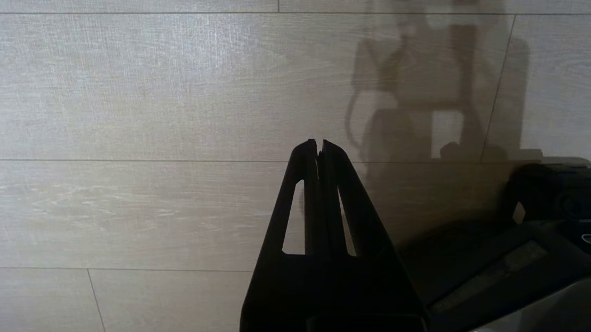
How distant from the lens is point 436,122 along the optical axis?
473 millimetres

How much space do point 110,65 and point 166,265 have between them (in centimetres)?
32.0

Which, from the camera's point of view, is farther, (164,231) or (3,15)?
(164,231)

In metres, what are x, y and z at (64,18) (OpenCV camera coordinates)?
(-0.287, -0.183, 0.422)

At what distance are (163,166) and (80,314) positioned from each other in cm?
35.0

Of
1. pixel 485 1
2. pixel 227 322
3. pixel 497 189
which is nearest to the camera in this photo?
pixel 485 1

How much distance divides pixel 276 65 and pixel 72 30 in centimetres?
26.0

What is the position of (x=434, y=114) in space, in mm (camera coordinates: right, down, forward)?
(186, -69, 469)

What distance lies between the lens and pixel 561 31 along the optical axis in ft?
1.402

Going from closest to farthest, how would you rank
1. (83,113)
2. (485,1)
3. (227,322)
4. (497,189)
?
1. (485,1)
2. (83,113)
3. (497,189)
4. (227,322)

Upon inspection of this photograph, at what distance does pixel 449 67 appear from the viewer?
445mm

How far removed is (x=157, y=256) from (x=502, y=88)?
0.561 m

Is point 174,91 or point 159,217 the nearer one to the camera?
point 174,91

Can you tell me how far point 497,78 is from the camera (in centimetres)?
45.0

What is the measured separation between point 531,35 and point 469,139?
0.468 feet

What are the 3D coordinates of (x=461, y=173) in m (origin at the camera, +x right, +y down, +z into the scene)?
(0.238, 0.011, 0.503)

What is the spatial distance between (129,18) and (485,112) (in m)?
0.473

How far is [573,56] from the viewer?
439 millimetres

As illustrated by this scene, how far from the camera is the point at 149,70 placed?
44.6 centimetres

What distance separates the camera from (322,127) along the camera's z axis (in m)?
0.476

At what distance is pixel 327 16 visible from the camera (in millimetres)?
422

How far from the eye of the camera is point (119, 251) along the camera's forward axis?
0.556 meters

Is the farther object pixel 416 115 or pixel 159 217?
pixel 159 217
